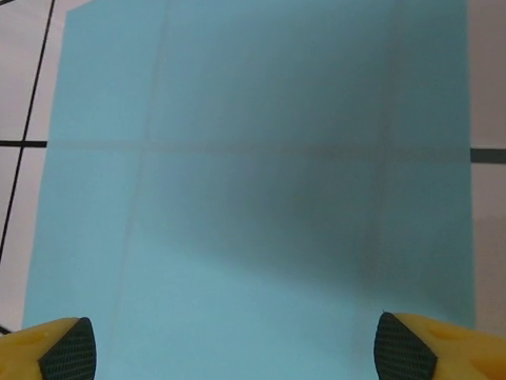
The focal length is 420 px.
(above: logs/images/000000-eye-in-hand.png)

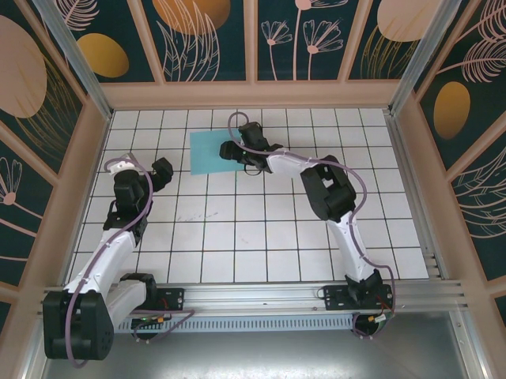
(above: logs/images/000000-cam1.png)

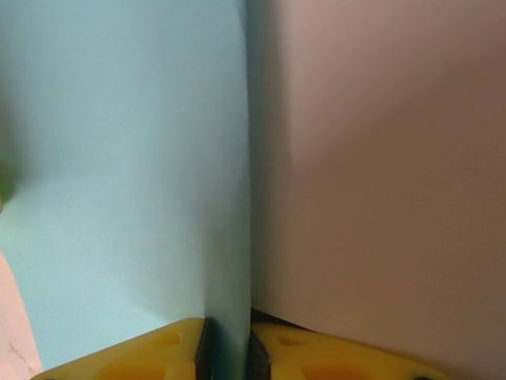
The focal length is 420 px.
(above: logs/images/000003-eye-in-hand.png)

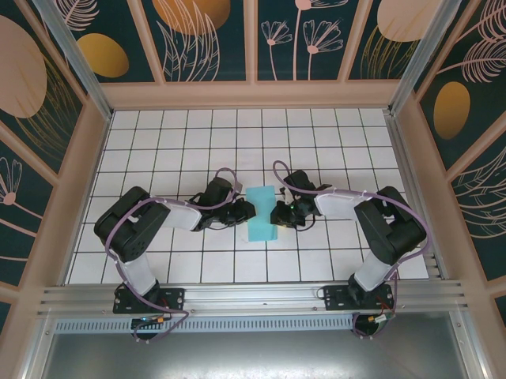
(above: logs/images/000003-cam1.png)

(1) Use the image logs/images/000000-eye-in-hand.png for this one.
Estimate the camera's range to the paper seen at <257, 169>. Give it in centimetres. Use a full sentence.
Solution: The photo places the paper seen at <257, 169> at a depth of 14 cm.
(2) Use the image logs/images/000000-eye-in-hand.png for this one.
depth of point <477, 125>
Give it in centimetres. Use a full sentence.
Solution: The distance from the camera to point <477, 125> is 11 cm.
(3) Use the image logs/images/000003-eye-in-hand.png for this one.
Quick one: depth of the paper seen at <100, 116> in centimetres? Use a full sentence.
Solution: The z-distance from the camera to the paper seen at <100, 116> is 9 cm.
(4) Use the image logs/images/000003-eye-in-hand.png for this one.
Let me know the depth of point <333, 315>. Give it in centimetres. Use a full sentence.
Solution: As far as I can tell, point <333, 315> is 8 cm from the camera.
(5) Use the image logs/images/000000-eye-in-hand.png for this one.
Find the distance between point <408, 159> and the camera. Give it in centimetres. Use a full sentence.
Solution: Point <408, 159> appears at a camera distance of 12 cm.
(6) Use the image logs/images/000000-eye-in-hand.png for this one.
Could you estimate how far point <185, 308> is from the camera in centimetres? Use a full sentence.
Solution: Point <185, 308> has a depth from the camera of 15 cm.
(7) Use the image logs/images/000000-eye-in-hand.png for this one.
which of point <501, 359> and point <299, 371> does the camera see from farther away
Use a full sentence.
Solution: Comparing point <501, 359> with point <299, 371>, the object at greater depth is point <299, 371>.
